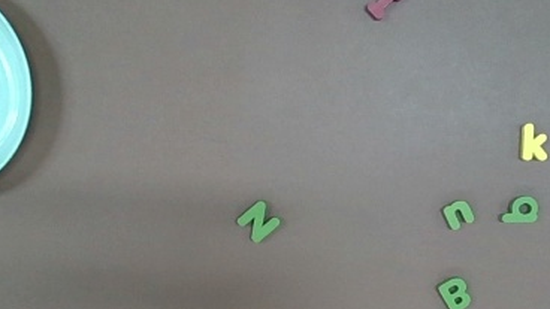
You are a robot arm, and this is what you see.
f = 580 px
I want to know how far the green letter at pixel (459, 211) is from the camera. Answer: ~54.0 cm.
